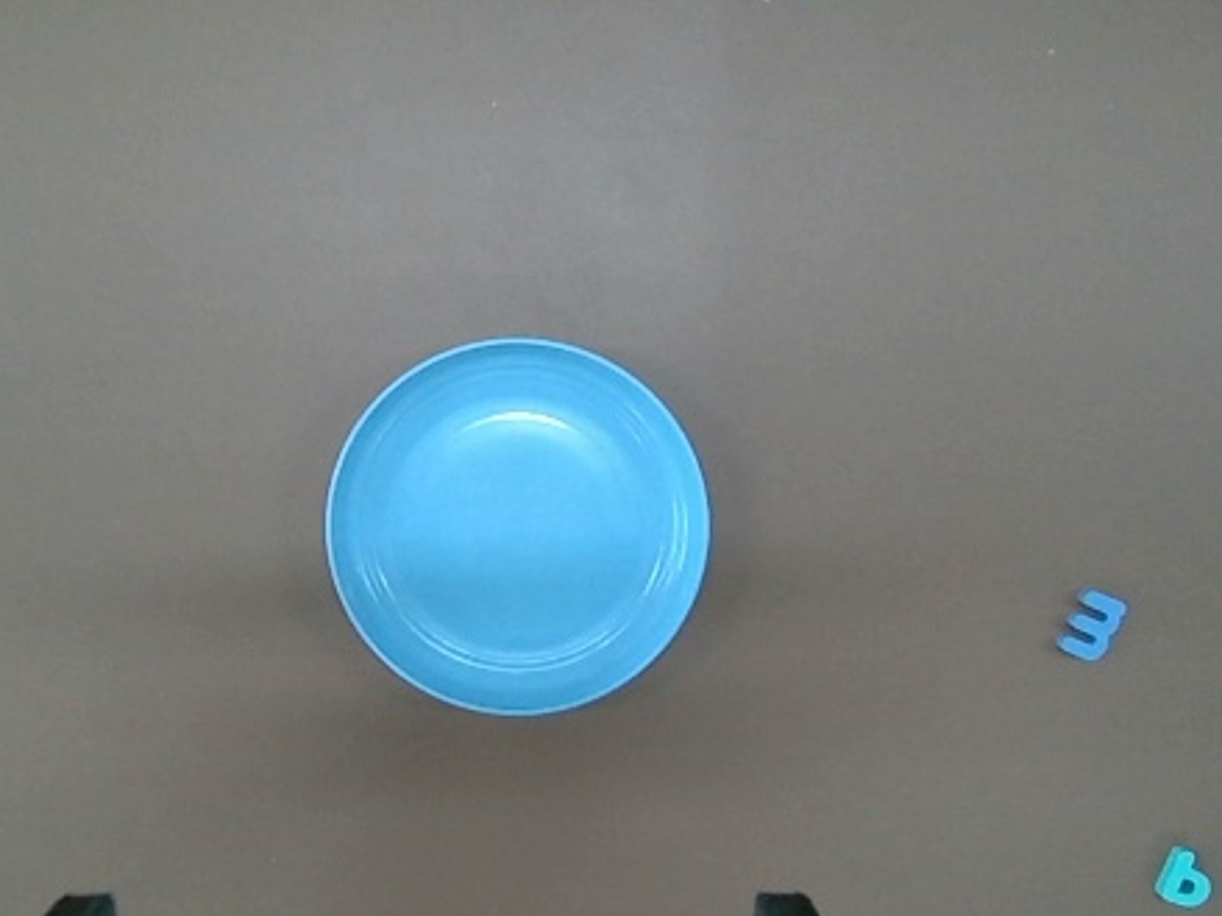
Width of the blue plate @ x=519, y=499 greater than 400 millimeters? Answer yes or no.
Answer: No.
